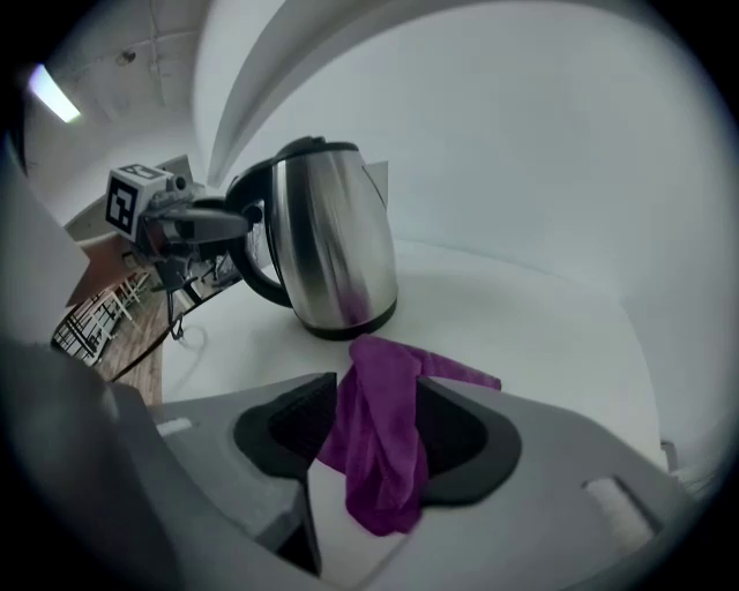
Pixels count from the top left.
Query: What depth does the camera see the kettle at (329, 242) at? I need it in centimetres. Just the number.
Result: 18.0
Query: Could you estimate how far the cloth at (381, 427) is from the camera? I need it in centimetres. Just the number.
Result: 13.3
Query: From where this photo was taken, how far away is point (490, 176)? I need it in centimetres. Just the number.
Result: 30.6
